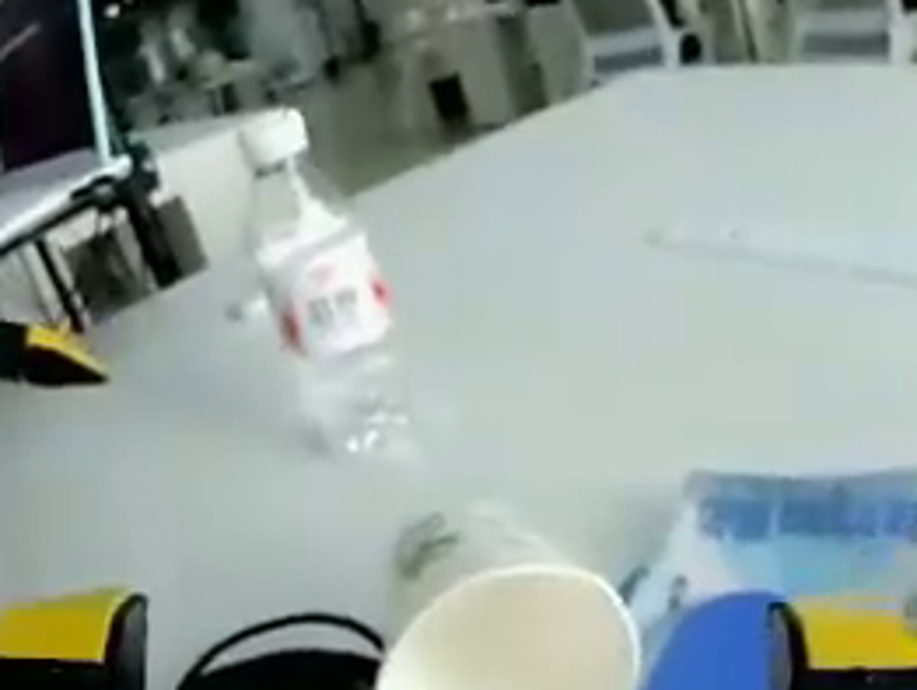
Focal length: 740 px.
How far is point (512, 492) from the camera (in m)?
0.33
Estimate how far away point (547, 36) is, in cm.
347.4
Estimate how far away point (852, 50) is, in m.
2.31
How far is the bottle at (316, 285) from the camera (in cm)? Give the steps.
Physical size: about 5.6 cm
Endpoints: (266, 303), (376, 266)
Size in the image = sqrt((376 - 266)^2 + (303 - 266)^2) = 116 px
Depth = focal length * physical size / size in the image = 740 * 5.6 / 116 = 35.7 cm
